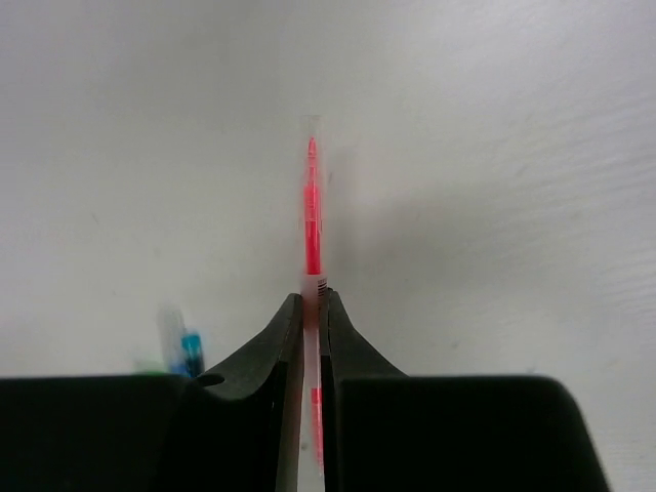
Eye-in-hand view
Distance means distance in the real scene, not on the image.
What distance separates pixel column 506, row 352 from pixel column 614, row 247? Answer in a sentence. It comes to 61 mm.
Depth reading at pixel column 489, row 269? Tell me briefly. Looks like 172 mm.
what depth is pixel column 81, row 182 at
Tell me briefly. About 212 mm.
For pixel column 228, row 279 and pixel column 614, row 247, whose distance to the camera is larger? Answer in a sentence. Pixel column 228, row 279 is the farther one.
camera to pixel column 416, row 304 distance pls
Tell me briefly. 185 mm or so.
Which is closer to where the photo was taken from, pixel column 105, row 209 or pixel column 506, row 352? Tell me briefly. Going with pixel column 506, row 352.
